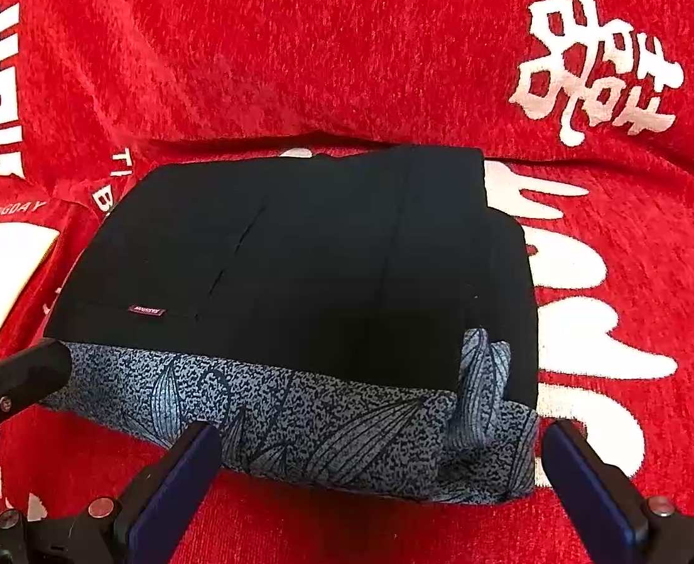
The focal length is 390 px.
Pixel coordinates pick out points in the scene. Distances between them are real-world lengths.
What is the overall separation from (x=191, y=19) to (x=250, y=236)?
272mm

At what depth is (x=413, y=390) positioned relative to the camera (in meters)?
0.13

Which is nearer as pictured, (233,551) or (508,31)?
(233,551)

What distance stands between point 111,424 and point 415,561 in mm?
156

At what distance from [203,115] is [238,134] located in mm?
43

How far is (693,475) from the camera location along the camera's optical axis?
0.13m

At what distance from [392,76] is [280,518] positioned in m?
0.34

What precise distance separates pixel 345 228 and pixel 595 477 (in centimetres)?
15.6

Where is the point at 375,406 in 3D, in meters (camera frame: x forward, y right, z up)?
(0.128, 0.009, -0.043)

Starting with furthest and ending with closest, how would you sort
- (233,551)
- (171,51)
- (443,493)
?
(171,51) > (233,551) > (443,493)

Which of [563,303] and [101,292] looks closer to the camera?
[101,292]

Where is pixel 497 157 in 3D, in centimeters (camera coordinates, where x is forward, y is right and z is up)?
(34.3, 14.4, 12.4)

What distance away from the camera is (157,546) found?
0.209 feet

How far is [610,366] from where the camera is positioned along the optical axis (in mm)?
187

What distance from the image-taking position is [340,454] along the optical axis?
0.12m

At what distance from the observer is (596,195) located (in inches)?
12.06

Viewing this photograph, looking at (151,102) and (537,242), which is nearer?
(537,242)

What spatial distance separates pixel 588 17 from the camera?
0.24 m

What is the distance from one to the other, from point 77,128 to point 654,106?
684 millimetres

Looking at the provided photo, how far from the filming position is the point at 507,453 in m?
0.13

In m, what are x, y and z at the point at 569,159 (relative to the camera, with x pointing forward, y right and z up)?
(0.327, 0.219, 0.128)

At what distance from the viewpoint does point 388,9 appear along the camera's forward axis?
279mm

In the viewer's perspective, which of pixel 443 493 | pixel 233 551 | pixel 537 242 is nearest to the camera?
pixel 443 493
